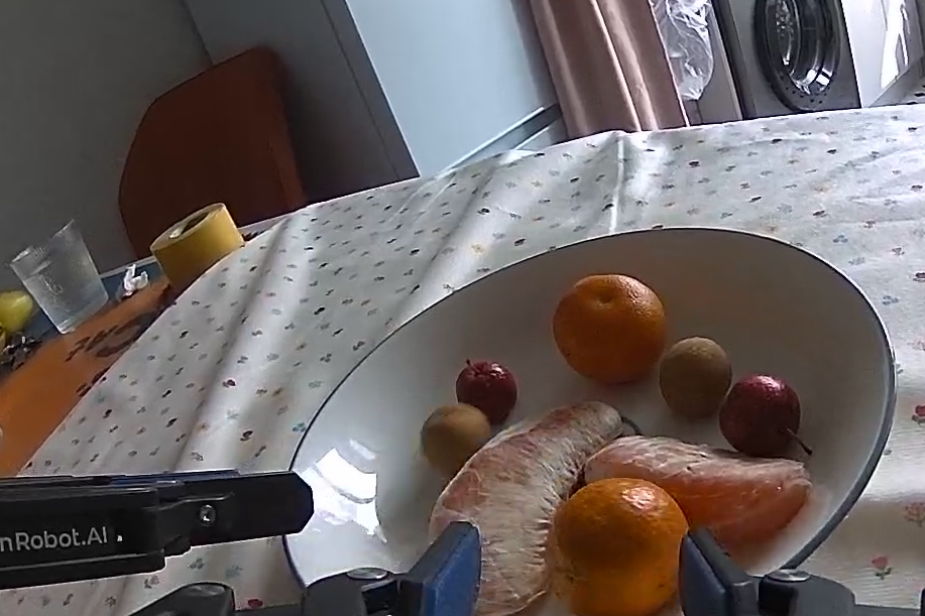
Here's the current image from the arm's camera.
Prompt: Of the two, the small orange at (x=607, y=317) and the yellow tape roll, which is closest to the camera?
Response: The small orange.

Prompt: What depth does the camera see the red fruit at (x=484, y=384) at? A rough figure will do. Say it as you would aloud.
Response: Twenty-nine centimetres.

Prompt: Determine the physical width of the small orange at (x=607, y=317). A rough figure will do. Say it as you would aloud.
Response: Four centimetres.

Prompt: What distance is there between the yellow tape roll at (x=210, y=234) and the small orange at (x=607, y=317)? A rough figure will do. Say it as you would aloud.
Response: Forty-seven centimetres.

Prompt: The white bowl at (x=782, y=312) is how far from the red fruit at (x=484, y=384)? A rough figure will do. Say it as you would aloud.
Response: Twelve centimetres.

